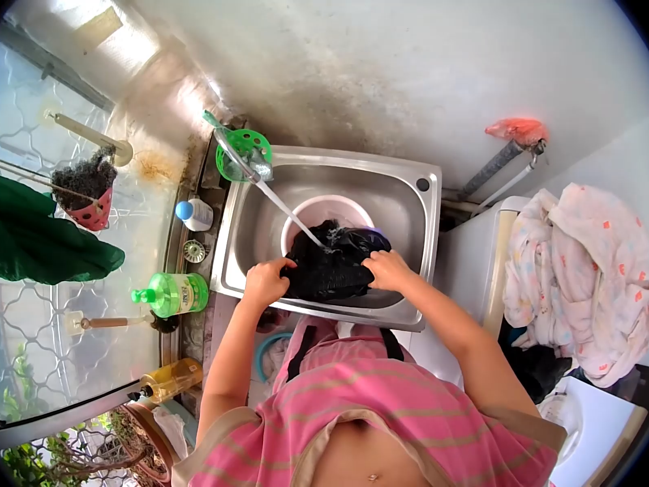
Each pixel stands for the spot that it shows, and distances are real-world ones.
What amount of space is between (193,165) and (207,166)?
50 mm

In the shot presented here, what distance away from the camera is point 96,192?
29.7 cm

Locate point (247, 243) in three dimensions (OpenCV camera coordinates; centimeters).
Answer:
(-24.1, 0.1, 76.0)

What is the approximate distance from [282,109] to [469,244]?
2.374 feet

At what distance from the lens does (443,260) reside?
84.2 cm

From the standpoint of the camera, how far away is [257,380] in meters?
1.229

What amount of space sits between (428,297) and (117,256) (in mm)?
652

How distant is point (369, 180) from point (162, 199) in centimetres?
61.4

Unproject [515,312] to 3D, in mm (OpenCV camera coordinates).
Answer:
(404, 146, 398)

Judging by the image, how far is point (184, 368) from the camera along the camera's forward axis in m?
0.635

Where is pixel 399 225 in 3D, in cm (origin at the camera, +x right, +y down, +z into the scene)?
(23.4, -5.6, 75.2)

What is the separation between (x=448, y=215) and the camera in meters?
1.234

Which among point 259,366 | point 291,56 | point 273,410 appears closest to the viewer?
point 273,410

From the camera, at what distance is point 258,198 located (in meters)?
0.768

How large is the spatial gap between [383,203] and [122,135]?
30.21 inches

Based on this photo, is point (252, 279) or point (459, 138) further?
point (459, 138)

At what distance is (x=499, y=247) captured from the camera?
483mm

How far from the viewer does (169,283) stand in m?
0.568

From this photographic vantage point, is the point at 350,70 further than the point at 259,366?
No

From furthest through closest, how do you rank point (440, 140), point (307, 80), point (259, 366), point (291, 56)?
point (259, 366)
point (440, 140)
point (307, 80)
point (291, 56)

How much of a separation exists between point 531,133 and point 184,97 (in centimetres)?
95.6

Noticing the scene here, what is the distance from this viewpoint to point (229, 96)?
2.158ft

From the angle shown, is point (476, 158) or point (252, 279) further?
point (476, 158)
